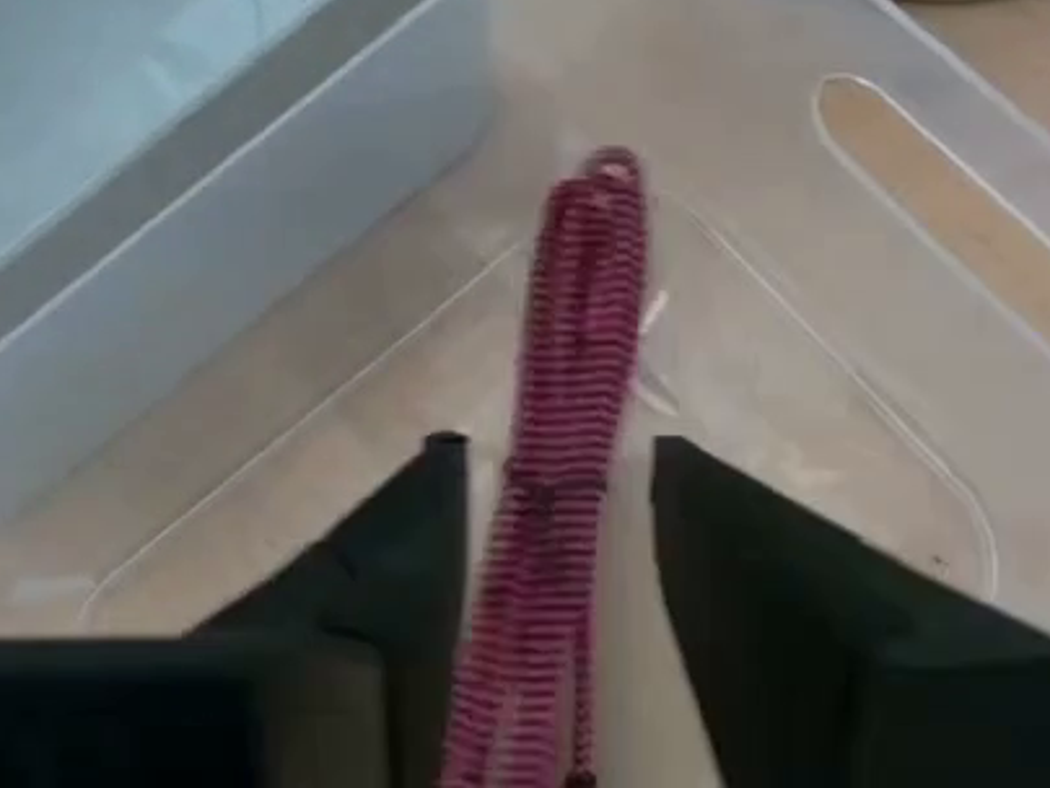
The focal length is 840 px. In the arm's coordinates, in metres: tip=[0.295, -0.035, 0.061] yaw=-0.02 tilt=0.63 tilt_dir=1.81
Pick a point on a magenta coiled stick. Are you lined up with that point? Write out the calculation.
Magenta coiled stick: pixel (556, 452)
Spot straight below the gripper: (577, 487)
Error right in the image ≈ -0.004 m
Error up in the image ≈ 0.006 m
Image right, in the arm's axes = (cos(yaw), sin(yaw)) = (cos(-0.02), sin(-0.02)) = (1.000, -0.020)
Image up, in the arm's axes = (-sin(yaw), cos(yaw)) = (0.020, 1.000)
Move = error right * image right + error up * image up = -0.004 * (1.000, -0.020) + 0.006 * (0.020, 1.000) = (-0.004, 0.006) m
New position = tip + move = (0.295, -0.035) + (-0.004, 0.006) = (0.291, -0.029) m
Distance to move = sqrt((-0.004)^2 + 0.006^2) = 0.007 m
Lined up (within 0.02 m)? 0.007 < 0.02, so yes
